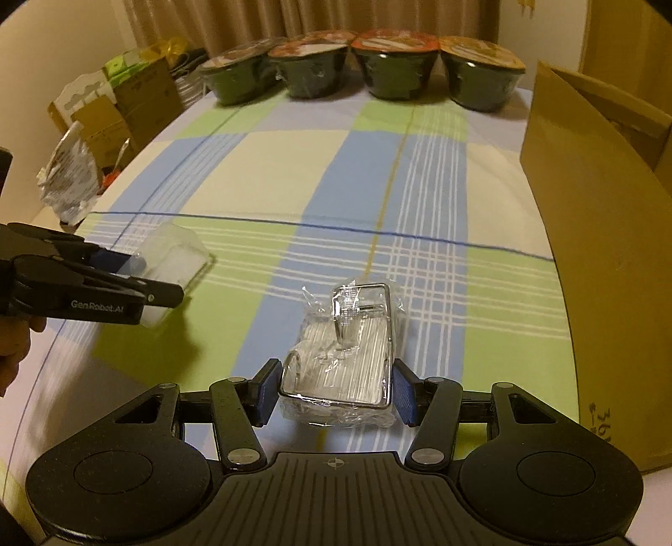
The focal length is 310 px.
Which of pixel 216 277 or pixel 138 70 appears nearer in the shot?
pixel 216 277

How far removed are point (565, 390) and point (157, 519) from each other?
221 mm

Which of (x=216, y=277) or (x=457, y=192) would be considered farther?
(x=457, y=192)

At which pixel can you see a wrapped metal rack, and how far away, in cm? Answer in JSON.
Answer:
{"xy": [345, 361], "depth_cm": 13.2}

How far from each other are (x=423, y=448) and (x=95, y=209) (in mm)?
496

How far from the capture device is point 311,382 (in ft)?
0.420

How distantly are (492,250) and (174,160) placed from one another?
419 millimetres

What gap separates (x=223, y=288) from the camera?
0.784 ft

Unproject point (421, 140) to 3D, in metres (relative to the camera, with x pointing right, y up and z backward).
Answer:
(0.103, 0.178, -0.334)

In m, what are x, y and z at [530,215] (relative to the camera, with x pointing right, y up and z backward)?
(0.185, 0.070, -0.250)

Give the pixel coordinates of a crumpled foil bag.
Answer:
[69, 176]

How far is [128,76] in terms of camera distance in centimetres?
74.9

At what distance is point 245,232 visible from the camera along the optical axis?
273 mm

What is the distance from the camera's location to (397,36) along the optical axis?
1.243 feet

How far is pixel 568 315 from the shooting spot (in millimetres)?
189

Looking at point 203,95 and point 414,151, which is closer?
point 414,151

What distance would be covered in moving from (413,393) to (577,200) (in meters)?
0.200

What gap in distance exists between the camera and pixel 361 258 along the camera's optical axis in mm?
240

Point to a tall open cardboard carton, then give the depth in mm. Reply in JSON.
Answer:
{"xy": [596, 219], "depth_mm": 150}

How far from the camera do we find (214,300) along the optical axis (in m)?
0.233
